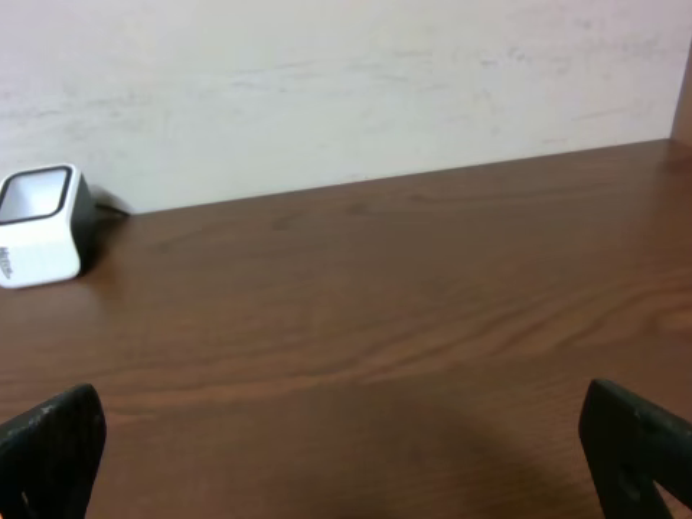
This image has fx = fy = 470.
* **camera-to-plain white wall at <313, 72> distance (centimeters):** 53.9
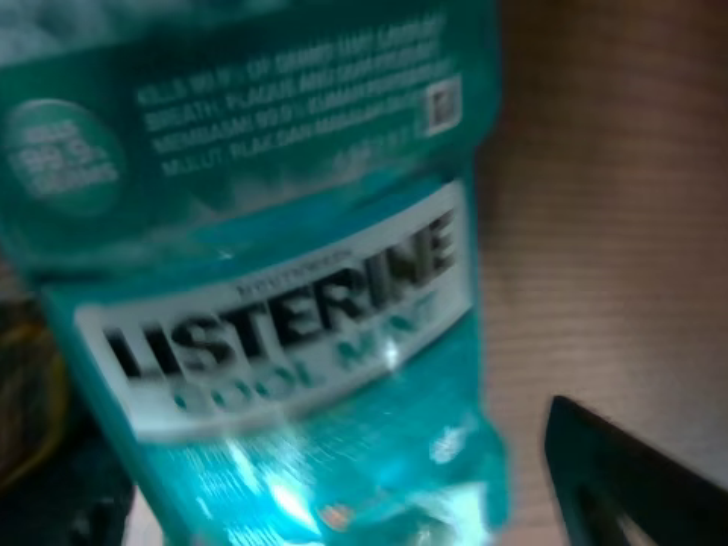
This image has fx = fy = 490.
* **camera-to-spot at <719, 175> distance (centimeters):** 13.7
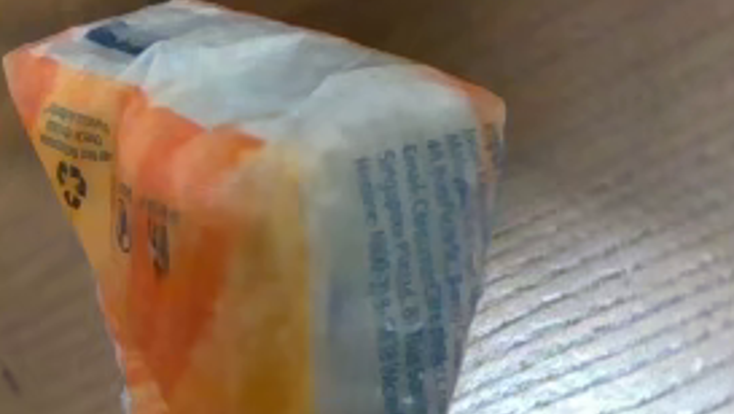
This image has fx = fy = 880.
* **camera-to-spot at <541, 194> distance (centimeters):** 14.3
